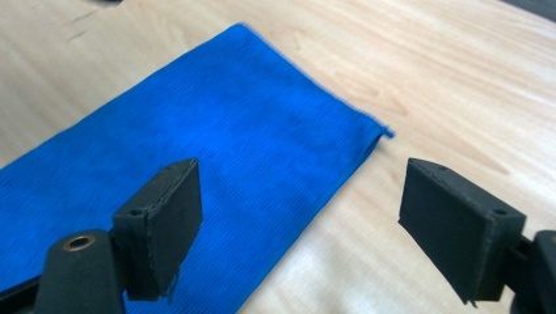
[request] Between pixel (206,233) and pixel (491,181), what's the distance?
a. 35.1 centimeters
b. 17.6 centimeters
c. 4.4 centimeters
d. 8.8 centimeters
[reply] b
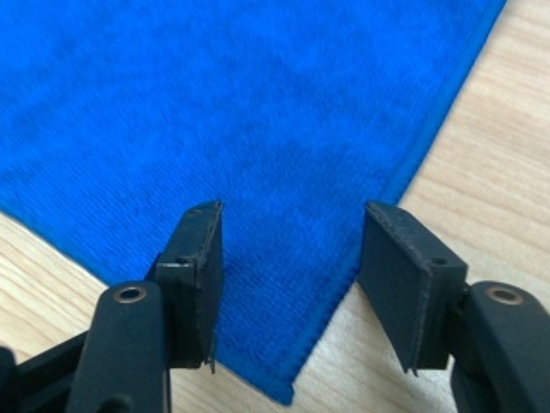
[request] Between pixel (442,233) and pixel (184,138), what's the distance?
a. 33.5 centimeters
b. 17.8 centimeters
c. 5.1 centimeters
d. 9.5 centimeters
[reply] d
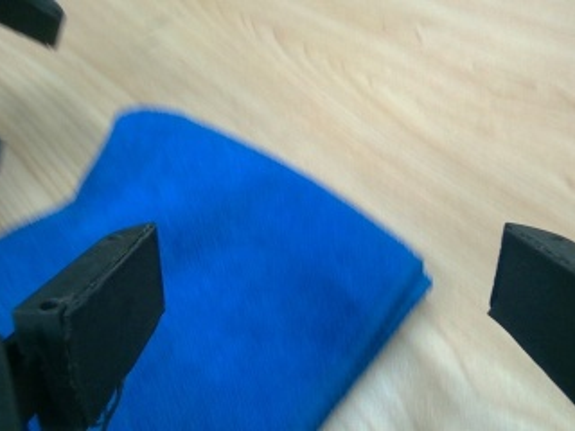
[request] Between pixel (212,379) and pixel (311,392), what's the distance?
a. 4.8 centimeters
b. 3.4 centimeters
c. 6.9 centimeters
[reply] b
